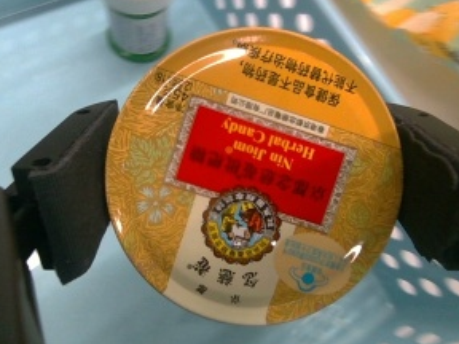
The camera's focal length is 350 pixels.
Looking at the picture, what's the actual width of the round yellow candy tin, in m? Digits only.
0.066
